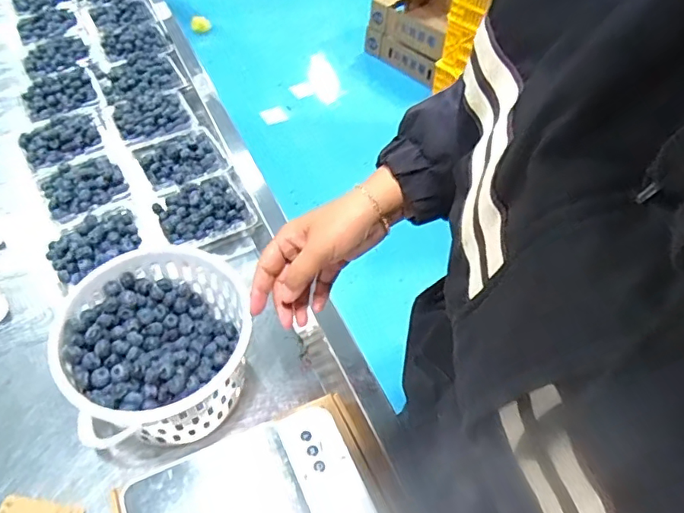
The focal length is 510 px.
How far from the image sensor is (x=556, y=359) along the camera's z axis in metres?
0.170

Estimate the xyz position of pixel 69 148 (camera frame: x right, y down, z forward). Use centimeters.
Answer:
(-40.1, -15.8, 73.3)

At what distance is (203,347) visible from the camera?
1.717ft

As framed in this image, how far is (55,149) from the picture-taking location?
72.8cm

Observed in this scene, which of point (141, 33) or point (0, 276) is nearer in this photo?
point (0, 276)

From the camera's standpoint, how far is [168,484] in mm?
401

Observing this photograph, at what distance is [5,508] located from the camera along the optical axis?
45.5 cm

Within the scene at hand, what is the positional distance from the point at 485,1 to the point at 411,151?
1.348 metres

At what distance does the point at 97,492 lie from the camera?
468mm

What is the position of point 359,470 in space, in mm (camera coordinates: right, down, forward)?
(15, 188, 450)

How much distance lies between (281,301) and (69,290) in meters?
0.303

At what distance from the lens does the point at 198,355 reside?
0.517 metres

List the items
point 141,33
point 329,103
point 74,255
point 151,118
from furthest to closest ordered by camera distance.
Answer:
point 329,103
point 141,33
point 151,118
point 74,255

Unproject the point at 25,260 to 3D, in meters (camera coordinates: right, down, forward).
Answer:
(-0.397, 0.005, 0.622)

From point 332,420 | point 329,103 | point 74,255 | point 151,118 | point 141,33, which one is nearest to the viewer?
point 332,420

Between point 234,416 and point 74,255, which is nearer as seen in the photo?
point 234,416

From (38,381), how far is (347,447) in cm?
34.0

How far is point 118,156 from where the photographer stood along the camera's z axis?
0.736 metres

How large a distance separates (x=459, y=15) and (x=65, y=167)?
1.305 meters

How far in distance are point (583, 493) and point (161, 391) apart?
0.401 meters

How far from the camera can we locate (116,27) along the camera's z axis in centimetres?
99.2

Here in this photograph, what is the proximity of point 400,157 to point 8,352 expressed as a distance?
0.480 metres

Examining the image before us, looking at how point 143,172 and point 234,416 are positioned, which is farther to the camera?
point 143,172
